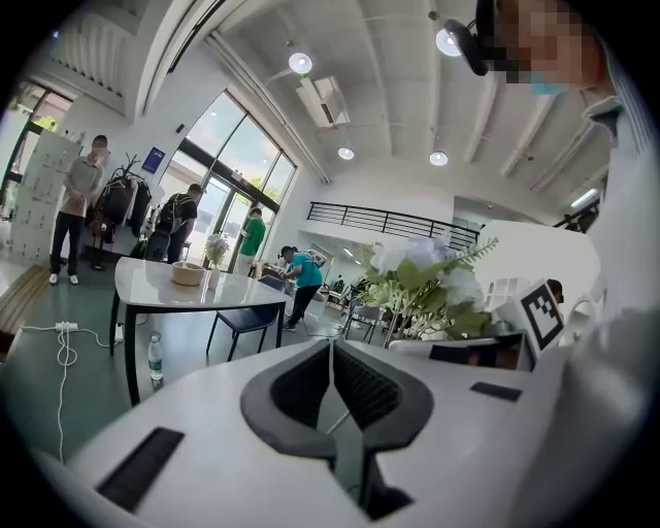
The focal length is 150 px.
depth reading for the bowl at <188, 272>: 2.1 feet
nearer to lens (pixel <423, 172> / pixel <361, 389>): pixel <361, 389>
range to pixel <367, 223>: 17.2 feet
3D distance between pixel <343, 244> and the bowl at <188, 272>: 16.9 feet
